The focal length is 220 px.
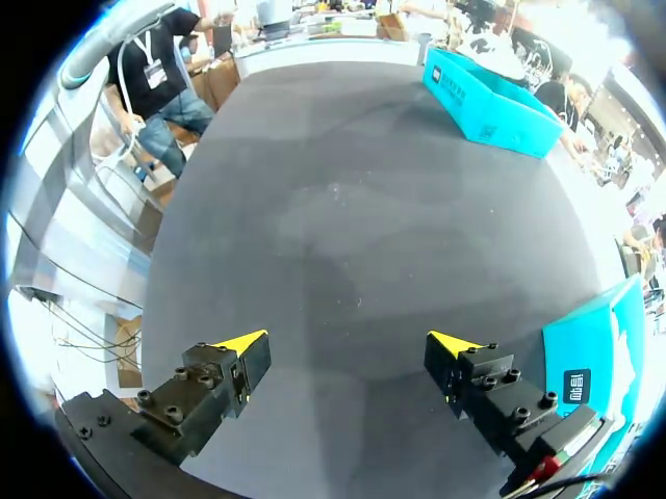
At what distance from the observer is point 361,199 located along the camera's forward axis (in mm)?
315

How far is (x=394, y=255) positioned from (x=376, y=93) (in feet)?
1.575

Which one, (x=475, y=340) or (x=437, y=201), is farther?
(x=437, y=201)

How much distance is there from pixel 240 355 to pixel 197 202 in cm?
36.4

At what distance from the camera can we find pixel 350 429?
19.3 centimetres

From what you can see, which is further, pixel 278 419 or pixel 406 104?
pixel 406 104

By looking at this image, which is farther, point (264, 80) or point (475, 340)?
point (264, 80)

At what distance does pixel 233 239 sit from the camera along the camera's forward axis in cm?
28.9

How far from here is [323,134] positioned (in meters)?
0.382

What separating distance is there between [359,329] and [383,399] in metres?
0.091

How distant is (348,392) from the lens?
0.212 m

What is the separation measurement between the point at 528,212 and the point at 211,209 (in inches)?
23.01

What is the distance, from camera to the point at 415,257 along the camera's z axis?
0.279 metres

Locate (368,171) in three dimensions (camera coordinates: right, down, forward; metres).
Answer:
(0.035, -0.139, 0.340)

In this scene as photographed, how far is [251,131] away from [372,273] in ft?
1.345

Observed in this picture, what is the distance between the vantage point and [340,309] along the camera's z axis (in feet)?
0.826

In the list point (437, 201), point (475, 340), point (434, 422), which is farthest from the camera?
point (437, 201)

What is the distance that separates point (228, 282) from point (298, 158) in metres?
0.238

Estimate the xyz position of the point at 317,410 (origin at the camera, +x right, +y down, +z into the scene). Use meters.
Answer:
(-0.034, 0.176, 0.203)

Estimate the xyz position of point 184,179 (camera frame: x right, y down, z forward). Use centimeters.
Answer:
(-34.4, -16.1, 34.6)

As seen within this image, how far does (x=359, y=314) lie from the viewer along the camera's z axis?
0.249 meters

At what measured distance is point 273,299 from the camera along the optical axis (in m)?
0.255

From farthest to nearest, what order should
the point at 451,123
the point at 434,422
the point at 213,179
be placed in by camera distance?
1. the point at 451,123
2. the point at 213,179
3. the point at 434,422
